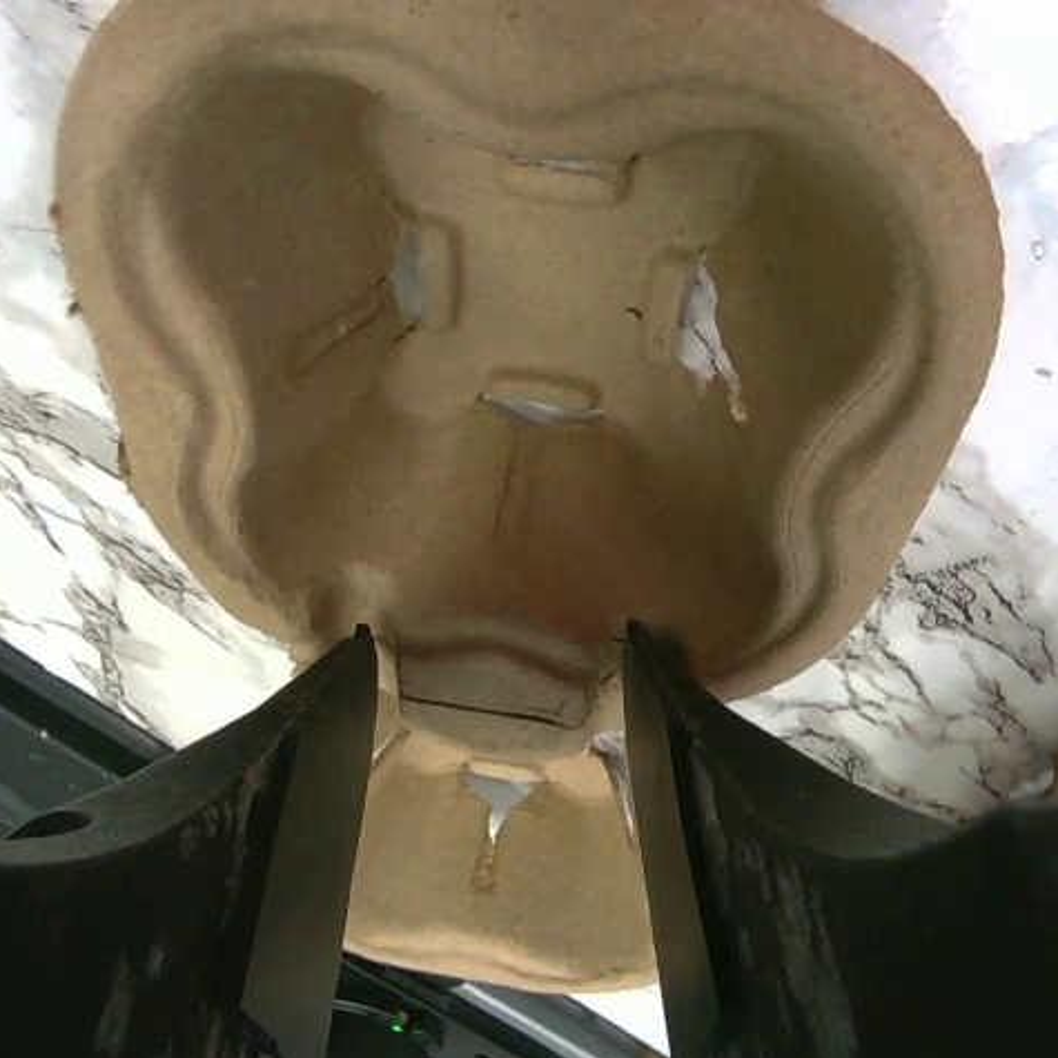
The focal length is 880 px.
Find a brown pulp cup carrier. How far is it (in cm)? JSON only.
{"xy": [390, 246], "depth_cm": 13.6}
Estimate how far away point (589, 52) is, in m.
0.077
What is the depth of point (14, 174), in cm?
14.4
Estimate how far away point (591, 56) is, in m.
0.077
